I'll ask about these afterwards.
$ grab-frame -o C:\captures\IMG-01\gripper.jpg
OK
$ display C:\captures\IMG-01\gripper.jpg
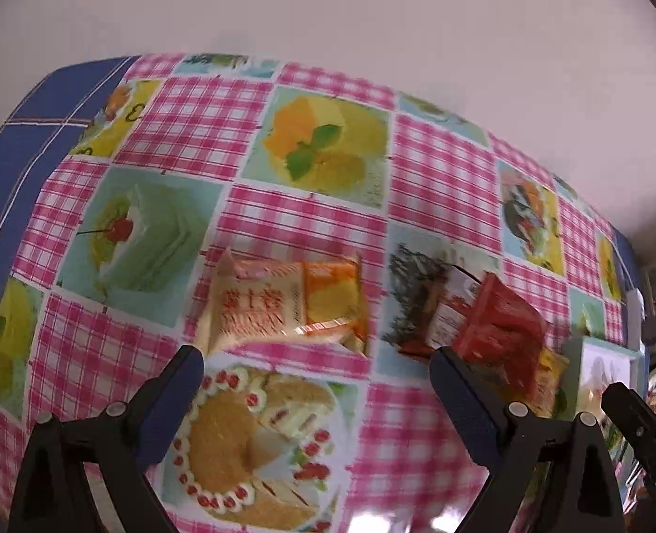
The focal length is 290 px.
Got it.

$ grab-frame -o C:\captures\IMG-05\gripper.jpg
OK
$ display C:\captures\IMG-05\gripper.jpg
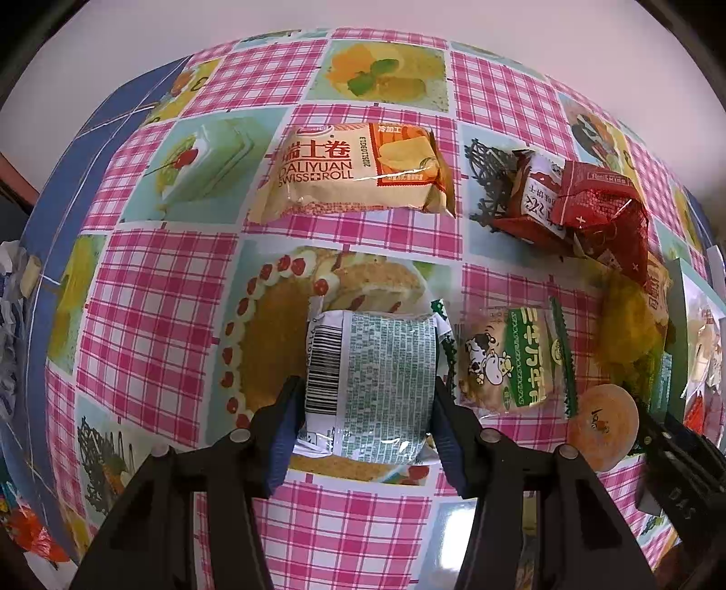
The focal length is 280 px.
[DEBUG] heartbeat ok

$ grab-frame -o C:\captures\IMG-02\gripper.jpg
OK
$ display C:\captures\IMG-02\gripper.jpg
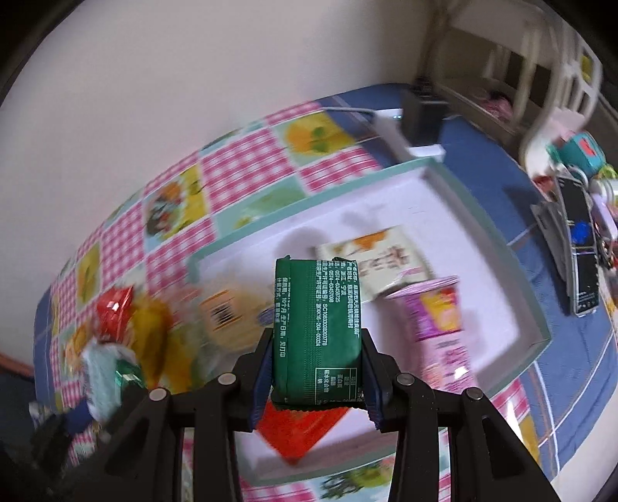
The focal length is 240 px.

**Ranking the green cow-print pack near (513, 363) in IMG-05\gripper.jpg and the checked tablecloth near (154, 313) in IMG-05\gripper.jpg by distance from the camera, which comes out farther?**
The checked tablecloth.

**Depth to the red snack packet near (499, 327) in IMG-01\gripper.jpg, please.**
About 15.7 cm.

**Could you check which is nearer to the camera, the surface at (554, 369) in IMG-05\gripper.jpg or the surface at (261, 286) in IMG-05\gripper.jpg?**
The surface at (554, 369) in IMG-05\gripper.jpg is closest.

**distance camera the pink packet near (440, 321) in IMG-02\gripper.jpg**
The pink packet near (440, 321) in IMG-02\gripper.jpg sits about 14.8 cm away.

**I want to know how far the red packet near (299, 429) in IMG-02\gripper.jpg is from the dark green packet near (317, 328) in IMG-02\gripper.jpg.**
Just about 11.8 cm.

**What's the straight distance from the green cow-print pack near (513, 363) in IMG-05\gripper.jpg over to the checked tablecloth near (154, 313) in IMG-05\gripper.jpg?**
About 19.0 cm, straight-line.

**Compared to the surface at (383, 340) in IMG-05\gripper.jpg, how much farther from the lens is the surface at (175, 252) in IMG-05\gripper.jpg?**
By about 3.5 cm.

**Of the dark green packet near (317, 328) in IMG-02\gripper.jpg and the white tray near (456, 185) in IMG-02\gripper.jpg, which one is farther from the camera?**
The more distant is the white tray.

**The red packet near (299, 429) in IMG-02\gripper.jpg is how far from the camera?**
Around 16.1 cm.

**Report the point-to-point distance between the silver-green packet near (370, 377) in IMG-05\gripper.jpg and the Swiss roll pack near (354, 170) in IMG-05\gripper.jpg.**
~8.8 cm

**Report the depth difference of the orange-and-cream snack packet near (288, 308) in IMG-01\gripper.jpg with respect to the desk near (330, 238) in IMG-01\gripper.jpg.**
That's about -5.9 cm.

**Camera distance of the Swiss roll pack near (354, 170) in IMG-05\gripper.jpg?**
Somewhere near 11.3 cm.

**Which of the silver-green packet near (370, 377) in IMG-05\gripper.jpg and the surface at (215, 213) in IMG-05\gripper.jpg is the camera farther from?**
The surface at (215, 213) in IMG-05\gripper.jpg sits farther back.

